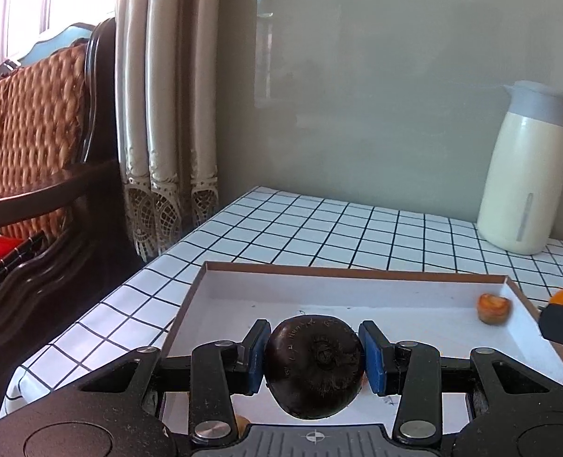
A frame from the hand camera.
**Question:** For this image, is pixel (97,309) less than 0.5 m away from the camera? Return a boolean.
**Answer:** True

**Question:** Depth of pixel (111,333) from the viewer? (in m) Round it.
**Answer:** 0.31 m

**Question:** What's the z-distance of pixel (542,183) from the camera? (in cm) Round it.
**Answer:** 41 cm

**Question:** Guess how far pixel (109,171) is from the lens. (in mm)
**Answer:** 669 mm

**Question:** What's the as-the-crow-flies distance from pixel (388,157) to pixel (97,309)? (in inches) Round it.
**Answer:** 21 in

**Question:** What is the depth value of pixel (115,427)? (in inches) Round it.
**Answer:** 2 in

